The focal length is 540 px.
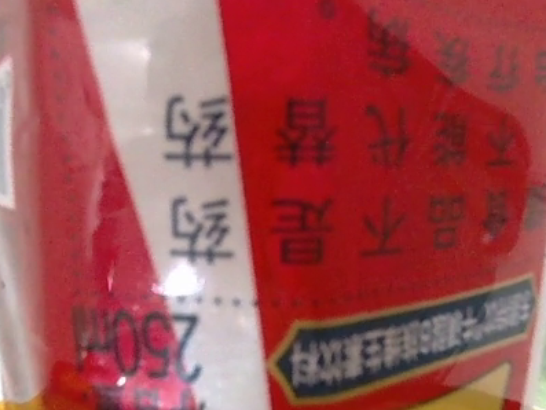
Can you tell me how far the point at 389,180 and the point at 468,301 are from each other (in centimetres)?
1.6

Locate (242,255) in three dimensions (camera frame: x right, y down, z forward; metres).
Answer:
(-0.003, 0.004, 0.047)

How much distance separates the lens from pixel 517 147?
5.7 centimetres

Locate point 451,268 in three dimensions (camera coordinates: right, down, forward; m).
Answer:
(0.018, 0.006, 0.054)

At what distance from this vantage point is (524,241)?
59 mm

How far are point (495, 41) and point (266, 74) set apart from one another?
0.081 feet

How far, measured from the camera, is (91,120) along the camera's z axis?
1.89 inches

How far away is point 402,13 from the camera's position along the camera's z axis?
0.167 ft

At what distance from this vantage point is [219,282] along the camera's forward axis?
0.155ft

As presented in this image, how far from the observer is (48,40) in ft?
0.162

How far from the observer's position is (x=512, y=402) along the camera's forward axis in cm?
5.9

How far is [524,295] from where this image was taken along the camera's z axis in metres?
0.059

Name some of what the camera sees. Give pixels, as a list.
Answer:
- clear plastic bottle [271, 196]

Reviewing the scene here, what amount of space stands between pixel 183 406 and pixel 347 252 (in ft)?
0.067

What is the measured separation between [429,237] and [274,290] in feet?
0.054
